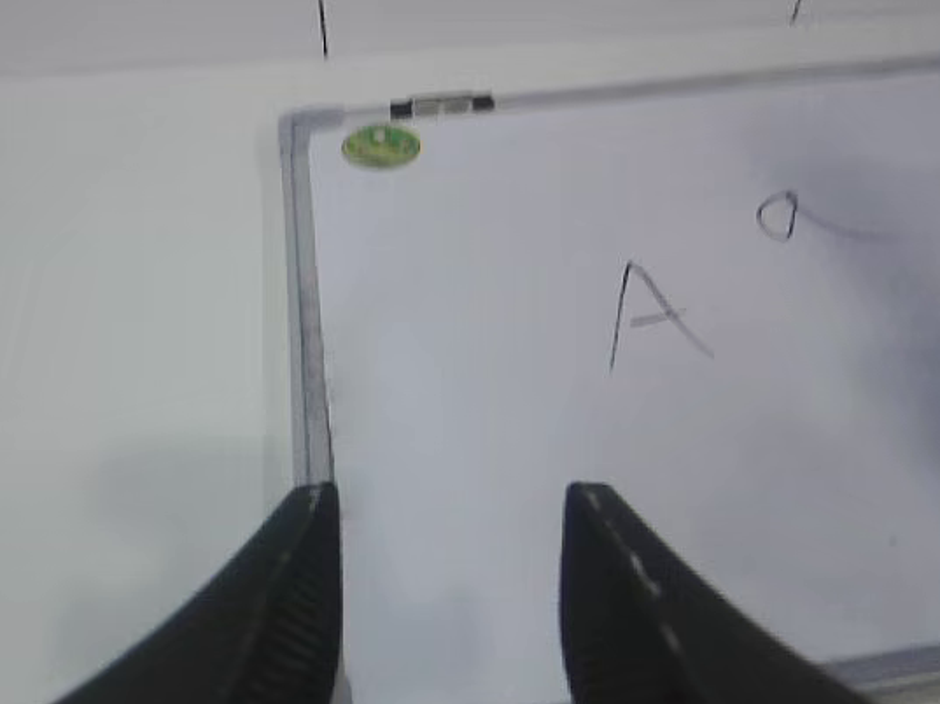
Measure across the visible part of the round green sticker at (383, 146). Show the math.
Actual span ≈ 5.4 cm
Opposite edges: (343, 146), (420, 146)
Apparent span = 420 − 343 = 77 px
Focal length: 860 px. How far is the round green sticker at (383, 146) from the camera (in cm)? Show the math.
Distance from the camera = focal length × actual span ÷ apparent span = 860 × 5.4 ÷ 77 = 60.3 cm
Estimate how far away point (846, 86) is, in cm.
65.0
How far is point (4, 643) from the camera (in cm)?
35.2
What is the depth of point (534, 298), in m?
0.486
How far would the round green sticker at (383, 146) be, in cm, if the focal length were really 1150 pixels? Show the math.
Distance from the camera = focal length × actual span ÷ apparent span = 1150 × 5.4 ÷ 77 = 80.6 cm
